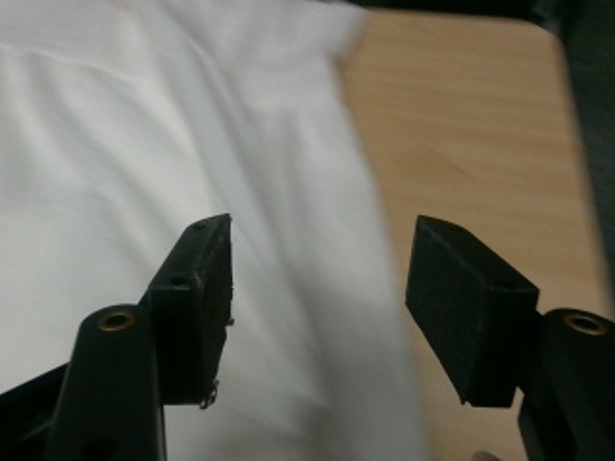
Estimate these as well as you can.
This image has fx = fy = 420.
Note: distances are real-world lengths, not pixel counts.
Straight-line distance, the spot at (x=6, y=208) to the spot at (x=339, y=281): 19 cm.
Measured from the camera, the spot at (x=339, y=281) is 20 cm away.
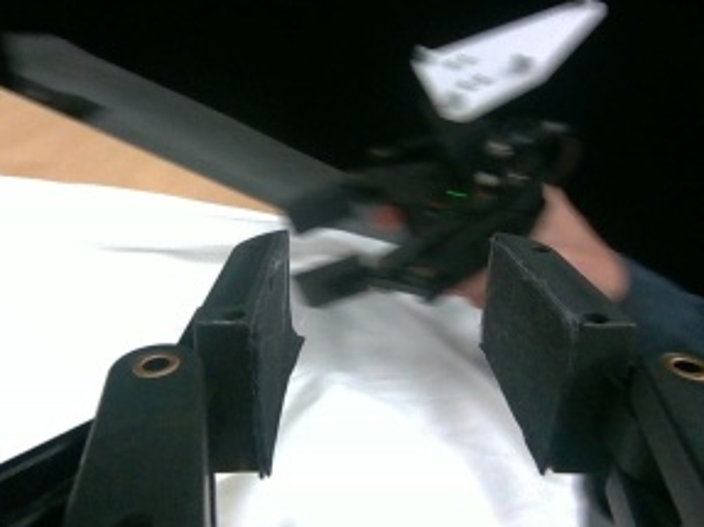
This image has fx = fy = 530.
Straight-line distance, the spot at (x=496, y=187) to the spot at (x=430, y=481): 17 cm.
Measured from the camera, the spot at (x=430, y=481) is 30 cm away.
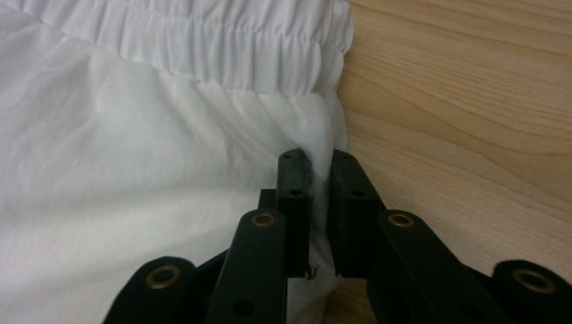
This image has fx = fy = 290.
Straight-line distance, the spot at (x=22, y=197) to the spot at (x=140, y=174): 5 cm.
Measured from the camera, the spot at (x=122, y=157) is 12 cm away.
